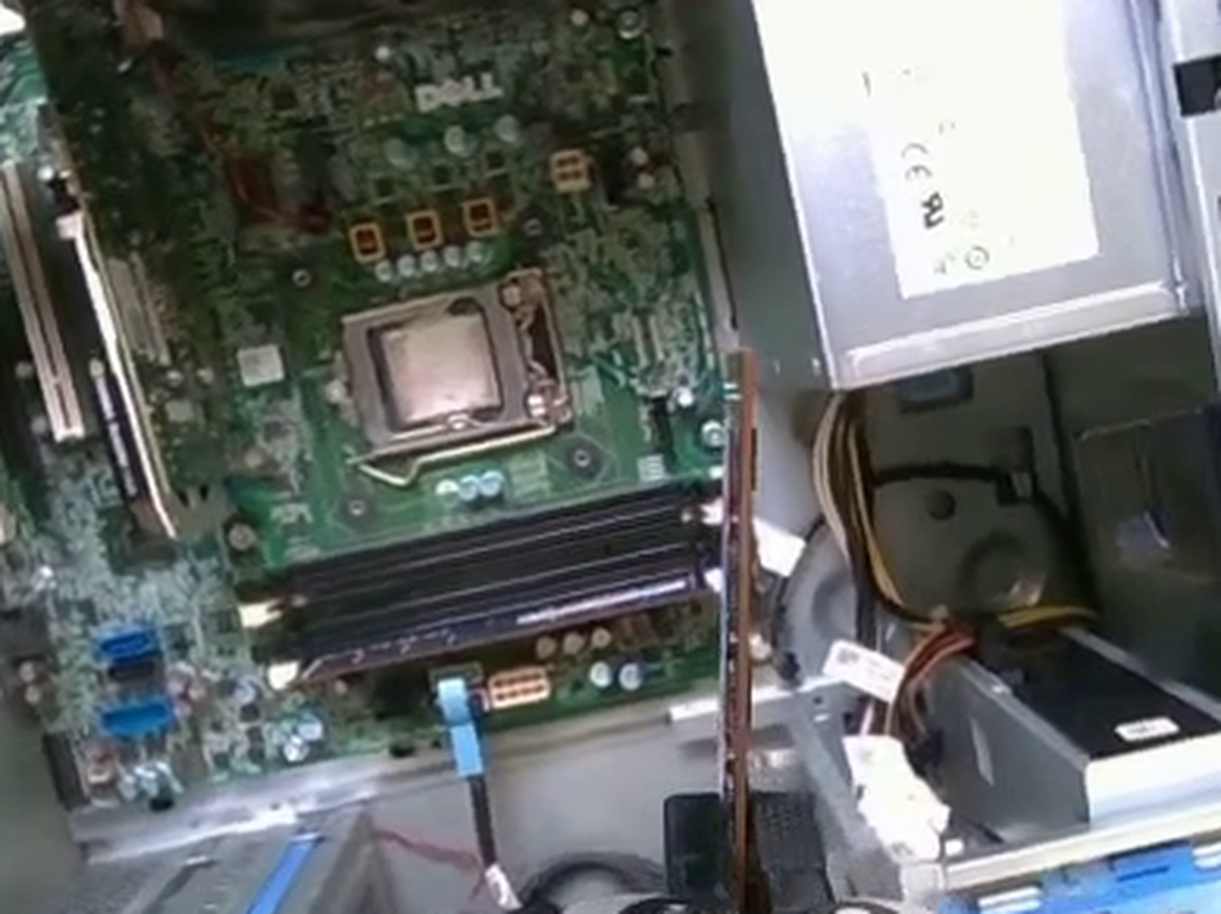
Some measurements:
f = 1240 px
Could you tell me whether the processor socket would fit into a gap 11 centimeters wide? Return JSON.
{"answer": true}
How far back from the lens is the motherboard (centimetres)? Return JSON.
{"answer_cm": 40}
